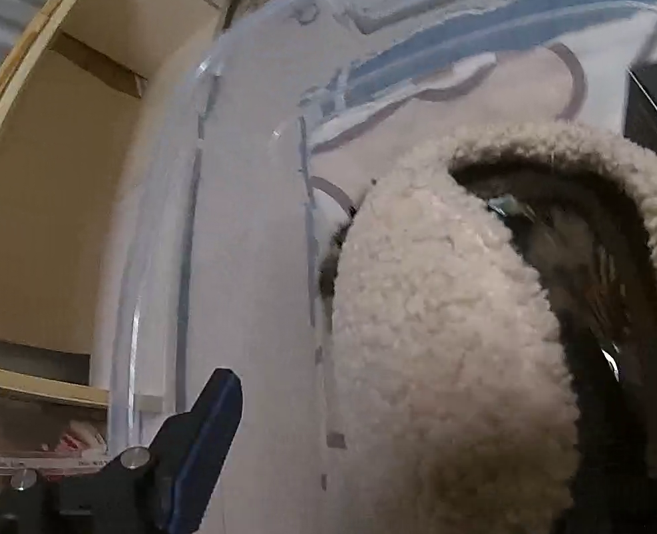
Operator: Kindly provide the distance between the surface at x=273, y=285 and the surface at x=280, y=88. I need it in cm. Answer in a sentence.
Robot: The surface at x=280, y=88 lies at a distance from the surface at x=273, y=285 of about 27.3 centimetres.
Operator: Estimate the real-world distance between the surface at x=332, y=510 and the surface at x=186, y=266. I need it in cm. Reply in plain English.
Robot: Straight-line distance, the surface at x=332, y=510 to the surface at x=186, y=266: 32.7 centimetres.
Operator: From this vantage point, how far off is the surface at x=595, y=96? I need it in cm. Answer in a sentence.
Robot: The distance between the lens and the surface at x=595, y=96 is 24.3 centimetres.
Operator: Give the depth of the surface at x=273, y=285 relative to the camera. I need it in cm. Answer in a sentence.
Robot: In camera coordinates, the surface at x=273, y=285 has a depth of 38.2 centimetres.
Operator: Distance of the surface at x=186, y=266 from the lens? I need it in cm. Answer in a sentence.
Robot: The distance from the camera to the surface at x=186, y=266 is 47.4 centimetres.
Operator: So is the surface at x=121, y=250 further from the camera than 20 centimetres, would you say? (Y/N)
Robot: Y.
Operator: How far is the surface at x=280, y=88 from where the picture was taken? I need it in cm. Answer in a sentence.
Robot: The camera's distance to the surface at x=280, y=88 comes out to 49.2 centimetres.
